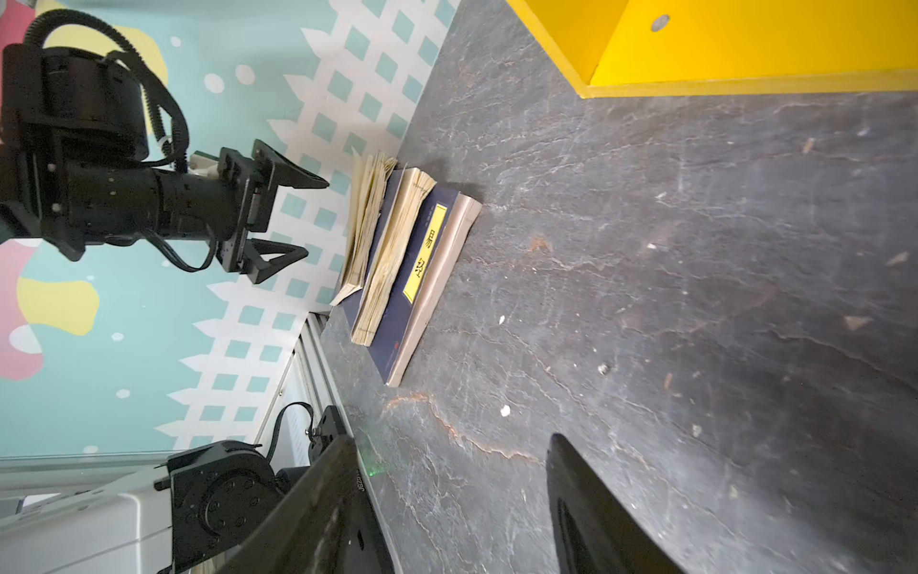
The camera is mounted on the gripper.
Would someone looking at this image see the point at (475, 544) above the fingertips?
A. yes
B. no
B
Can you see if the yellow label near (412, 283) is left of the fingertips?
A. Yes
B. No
A
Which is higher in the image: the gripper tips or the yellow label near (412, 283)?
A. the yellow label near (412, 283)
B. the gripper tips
A
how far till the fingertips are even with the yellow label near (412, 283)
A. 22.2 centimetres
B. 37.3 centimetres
A
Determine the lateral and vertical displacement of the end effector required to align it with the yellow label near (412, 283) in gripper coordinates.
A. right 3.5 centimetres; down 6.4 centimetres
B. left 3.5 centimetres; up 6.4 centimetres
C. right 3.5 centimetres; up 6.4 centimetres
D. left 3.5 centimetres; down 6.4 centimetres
D
